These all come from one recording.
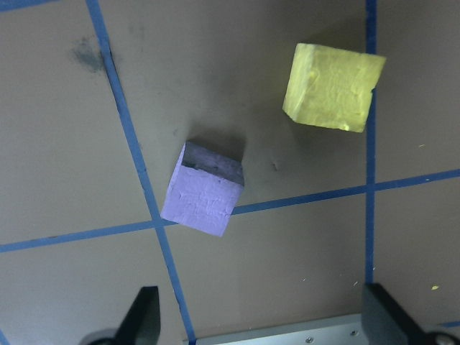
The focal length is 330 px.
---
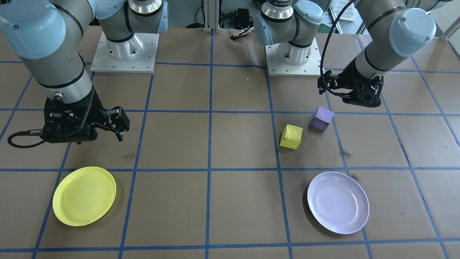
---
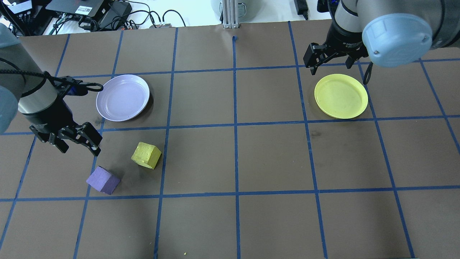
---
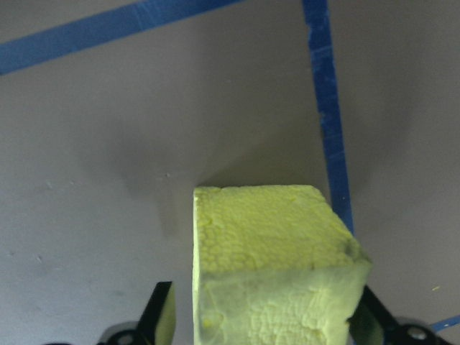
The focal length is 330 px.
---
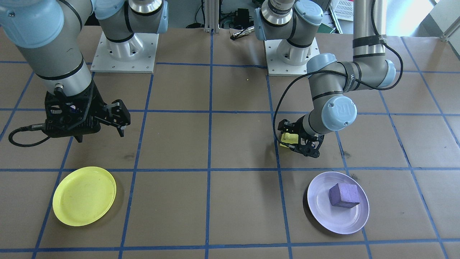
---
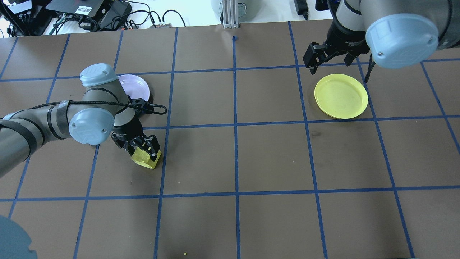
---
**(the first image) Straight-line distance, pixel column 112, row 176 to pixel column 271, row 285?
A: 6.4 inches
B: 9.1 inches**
B

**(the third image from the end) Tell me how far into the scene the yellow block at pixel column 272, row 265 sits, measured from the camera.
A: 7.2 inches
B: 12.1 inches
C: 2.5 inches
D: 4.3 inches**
D

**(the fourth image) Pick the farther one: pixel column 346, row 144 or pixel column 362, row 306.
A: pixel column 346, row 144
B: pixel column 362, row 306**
A

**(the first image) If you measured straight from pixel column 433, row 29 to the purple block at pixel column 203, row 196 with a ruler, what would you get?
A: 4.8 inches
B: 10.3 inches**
B

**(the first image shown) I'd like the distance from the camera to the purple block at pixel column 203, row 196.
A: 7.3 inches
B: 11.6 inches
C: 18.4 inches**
B

